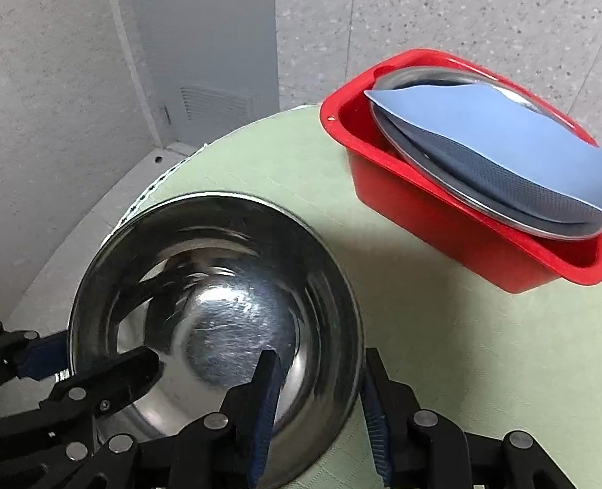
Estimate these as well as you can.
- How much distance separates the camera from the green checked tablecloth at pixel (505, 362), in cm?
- I'd estimate 17.9 cm.
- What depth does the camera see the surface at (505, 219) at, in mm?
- Depth: 147 mm.
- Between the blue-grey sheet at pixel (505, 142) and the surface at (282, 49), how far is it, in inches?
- Around 35.2 in.
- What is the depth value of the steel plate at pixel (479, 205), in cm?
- It's about 15.1 cm away.
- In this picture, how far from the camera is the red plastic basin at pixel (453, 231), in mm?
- Maybe 196 mm.
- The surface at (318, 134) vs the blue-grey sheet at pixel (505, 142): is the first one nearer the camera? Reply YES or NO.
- NO.
